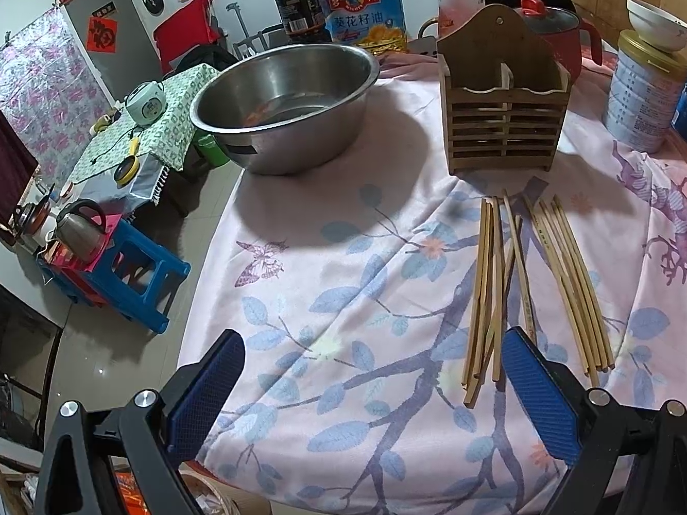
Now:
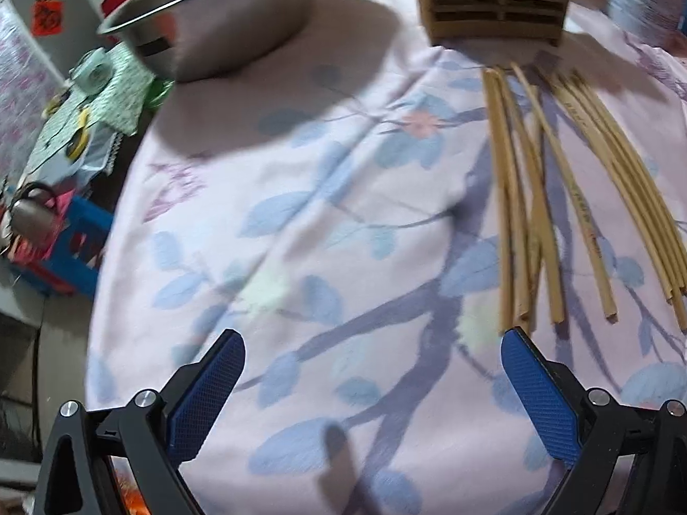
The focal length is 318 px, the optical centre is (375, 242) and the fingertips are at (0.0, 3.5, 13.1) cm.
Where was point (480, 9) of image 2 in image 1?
[487, 149]
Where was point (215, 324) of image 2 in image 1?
[293, 363]
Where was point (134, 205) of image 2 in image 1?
[226, 272]
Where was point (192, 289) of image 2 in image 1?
[276, 340]
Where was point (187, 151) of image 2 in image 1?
[267, 238]
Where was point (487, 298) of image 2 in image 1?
[457, 363]
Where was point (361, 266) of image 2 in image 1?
[386, 338]
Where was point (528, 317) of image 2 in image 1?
[478, 376]
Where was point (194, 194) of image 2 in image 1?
[275, 274]
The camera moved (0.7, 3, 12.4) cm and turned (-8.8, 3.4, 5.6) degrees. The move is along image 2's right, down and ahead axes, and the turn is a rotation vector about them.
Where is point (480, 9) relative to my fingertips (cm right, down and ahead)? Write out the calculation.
Same point in image 1: (487, 149)
Lens distortion: too large to triangulate
Depth ≈ 21.1 cm
Right of the camera ≈ 9.2 cm
Down from the camera ≈ -20.4 cm
Offset = (right, down, depth) − fingertips = (9.2, -20.4, 21.1) − (0.0, 3.5, 13.1) = (9.2, -23.9, 8.0) cm
Between the fingers? no
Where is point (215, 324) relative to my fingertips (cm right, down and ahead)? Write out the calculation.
Same point in image 1: (293, 363)
Lens distortion: too large to triangulate
Depth ≈ 15.8 cm
Right of the camera ≈ -9.0 cm
Down from the camera ≈ 4.6 cm
Offset = (right, down, depth) − fingertips = (-9.0, 4.6, 15.8) − (0.0, 3.5, 13.1) = (-9.0, 1.1, 2.7) cm
Between the fingers? no
